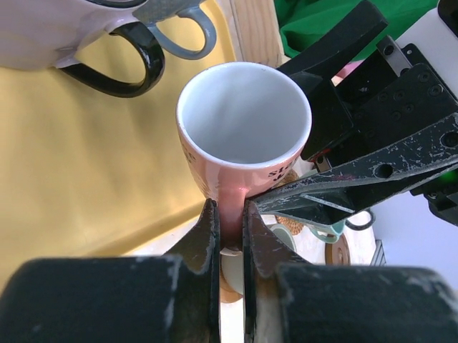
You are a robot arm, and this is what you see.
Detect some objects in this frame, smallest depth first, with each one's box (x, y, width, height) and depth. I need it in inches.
1. white mug with black handle: [0, 0, 165, 97], 4.7 in
2. yellow tray: [0, 0, 235, 289], 7.0 in

